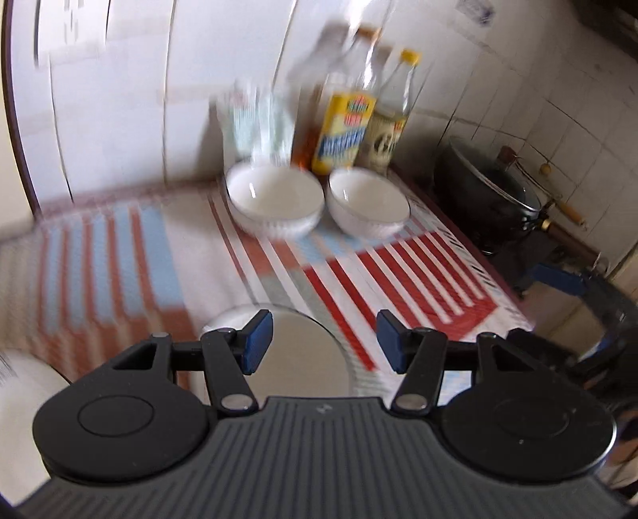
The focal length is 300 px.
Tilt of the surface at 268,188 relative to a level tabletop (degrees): 42
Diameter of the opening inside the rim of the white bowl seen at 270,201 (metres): 0.11
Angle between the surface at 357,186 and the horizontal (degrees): 46
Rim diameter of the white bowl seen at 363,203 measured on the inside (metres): 0.11
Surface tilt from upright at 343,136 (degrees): 3
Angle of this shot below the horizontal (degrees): 46
